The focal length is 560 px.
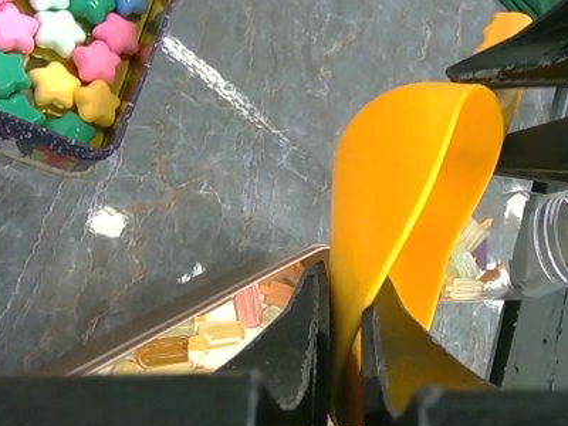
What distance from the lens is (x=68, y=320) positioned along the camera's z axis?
0.958 feet

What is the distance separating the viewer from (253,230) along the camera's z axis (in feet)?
1.165

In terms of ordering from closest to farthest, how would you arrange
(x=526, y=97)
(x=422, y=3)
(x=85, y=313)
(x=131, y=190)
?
(x=85, y=313)
(x=131, y=190)
(x=422, y=3)
(x=526, y=97)

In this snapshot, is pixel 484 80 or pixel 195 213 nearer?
pixel 484 80

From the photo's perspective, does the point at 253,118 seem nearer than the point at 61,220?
No

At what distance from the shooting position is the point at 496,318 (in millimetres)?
467

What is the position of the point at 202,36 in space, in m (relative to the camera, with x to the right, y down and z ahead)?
(-0.051, -0.111, 0.357)

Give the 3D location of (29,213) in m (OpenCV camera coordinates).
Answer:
(-0.124, 0.000, 0.290)

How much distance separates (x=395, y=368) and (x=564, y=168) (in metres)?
0.136

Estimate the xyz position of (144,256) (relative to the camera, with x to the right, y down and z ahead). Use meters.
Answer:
(-0.075, 0.024, 0.317)

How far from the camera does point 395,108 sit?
6.23 inches

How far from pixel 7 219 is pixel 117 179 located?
2.22 inches

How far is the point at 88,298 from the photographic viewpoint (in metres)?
0.298

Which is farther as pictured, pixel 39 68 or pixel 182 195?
pixel 182 195

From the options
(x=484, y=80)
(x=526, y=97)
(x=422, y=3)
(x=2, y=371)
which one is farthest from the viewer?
(x=526, y=97)

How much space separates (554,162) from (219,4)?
0.256 meters

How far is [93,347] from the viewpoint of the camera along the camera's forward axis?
29.2 centimetres

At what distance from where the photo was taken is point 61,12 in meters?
0.297

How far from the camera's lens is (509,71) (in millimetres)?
175

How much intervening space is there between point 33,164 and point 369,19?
0.277m

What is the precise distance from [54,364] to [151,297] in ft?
0.185

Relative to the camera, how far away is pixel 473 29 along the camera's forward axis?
51.6 cm

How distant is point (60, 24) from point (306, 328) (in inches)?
10.04
